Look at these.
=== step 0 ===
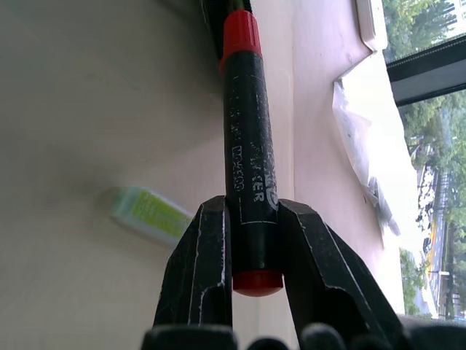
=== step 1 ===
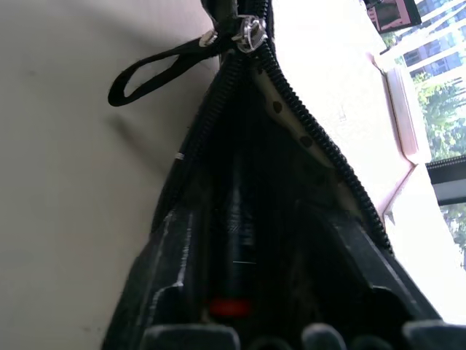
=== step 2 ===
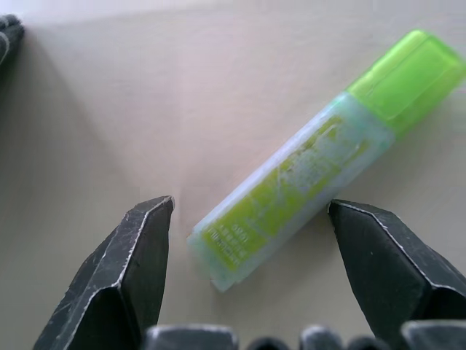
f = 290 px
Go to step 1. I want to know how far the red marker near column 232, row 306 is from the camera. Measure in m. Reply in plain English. The red marker near column 232, row 306 sits 0.087 m from the camera.
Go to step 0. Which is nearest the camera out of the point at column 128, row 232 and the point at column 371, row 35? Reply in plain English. Of the two, the point at column 128, row 232 and the point at column 371, row 35, the one nearest the camera is the point at column 128, row 232.
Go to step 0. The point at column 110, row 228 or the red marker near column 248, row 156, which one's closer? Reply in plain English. Of the red marker near column 248, row 156 and the point at column 110, row 228, the camera is closer to the red marker near column 248, row 156.
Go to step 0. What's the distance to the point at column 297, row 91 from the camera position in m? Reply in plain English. The depth of the point at column 297, row 91 is 0.334 m.
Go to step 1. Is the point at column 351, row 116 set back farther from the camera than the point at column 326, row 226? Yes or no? Yes.
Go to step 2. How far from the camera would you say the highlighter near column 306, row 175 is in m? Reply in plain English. Looking through the camera, the highlighter near column 306, row 175 is about 0.090 m away.
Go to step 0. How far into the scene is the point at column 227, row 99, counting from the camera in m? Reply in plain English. Seen from the camera, the point at column 227, row 99 lies at a depth of 0.111 m.
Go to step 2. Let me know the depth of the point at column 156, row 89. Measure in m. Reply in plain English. The distance from the camera to the point at column 156, row 89 comes out to 0.116 m.
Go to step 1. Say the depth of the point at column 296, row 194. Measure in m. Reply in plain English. The camera sees the point at column 296, row 194 at a depth of 0.093 m.
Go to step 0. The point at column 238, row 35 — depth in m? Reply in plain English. The point at column 238, row 35 is at a depth of 0.122 m.
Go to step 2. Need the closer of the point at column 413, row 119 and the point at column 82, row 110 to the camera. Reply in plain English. The point at column 413, row 119 and the point at column 82, row 110 differ in depth, and the closer of them is the point at column 413, row 119.
